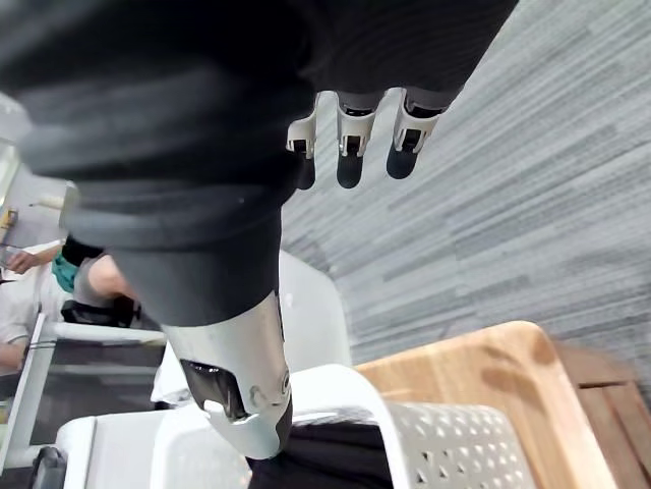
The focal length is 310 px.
the spot at x=568, y=233 camera distance: 0.648 metres.
the spot at x=33, y=111 to the spot at x=515, y=220 straight line: 0.868 metres.
larger camera distance the spot at x=515, y=220 or the spot at x=564, y=315: The spot at x=515, y=220.
the spot at x=385, y=326 z-depth: 0.975 metres.
